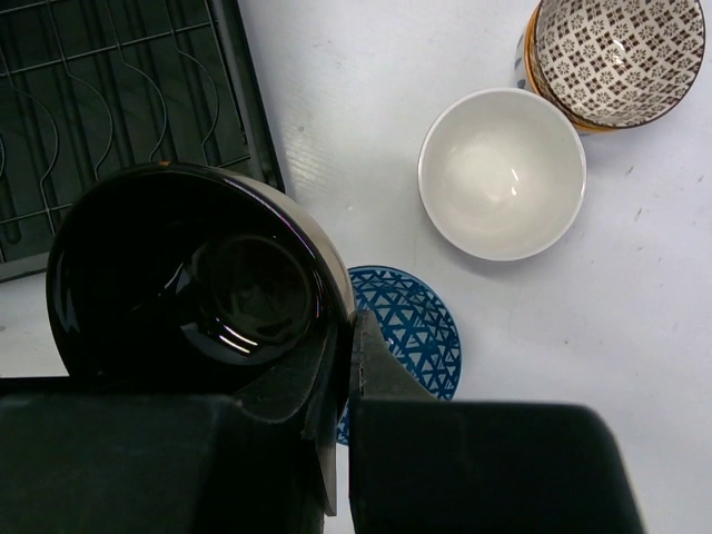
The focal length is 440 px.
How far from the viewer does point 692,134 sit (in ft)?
1.187

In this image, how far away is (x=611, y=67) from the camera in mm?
333

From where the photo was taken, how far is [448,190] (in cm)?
35.0

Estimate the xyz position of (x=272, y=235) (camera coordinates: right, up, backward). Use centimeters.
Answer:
(-3.6, 1.1, -17.0)

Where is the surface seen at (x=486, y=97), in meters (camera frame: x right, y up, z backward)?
(0.082, 0.112, -0.292)

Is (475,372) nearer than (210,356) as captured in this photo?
No

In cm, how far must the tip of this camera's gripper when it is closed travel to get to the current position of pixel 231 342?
6.9

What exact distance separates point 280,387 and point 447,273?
289 millimetres

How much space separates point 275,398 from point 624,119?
12.58 inches

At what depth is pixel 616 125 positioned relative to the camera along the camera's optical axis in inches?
11.38

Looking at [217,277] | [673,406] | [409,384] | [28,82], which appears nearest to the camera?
[409,384]

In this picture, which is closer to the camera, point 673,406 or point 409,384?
point 409,384

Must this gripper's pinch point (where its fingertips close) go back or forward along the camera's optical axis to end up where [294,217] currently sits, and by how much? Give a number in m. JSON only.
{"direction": "back", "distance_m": 0.024}

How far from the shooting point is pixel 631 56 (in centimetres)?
32.6

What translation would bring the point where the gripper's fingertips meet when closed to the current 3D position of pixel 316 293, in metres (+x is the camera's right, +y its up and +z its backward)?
(-0.014, 0.007, -0.026)

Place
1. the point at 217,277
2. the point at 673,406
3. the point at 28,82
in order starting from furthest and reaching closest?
the point at 673,406 > the point at 28,82 > the point at 217,277

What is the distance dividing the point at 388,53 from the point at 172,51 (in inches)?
6.35

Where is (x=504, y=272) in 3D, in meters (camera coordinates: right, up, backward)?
(0.115, -0.006, -0.359)

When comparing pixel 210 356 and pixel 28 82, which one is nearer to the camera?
pixel 210 356

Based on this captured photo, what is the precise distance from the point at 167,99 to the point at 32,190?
116 mm

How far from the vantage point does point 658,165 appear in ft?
1.187

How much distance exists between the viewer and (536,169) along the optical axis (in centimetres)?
32.6

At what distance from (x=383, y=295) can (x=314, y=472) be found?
0.261 m

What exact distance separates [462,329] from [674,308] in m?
0.185

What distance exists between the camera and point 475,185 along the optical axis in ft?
1.147

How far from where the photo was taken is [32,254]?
0.310 m

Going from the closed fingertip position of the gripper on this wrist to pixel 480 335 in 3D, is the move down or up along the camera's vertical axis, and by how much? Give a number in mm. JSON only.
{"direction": "down", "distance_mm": 40}
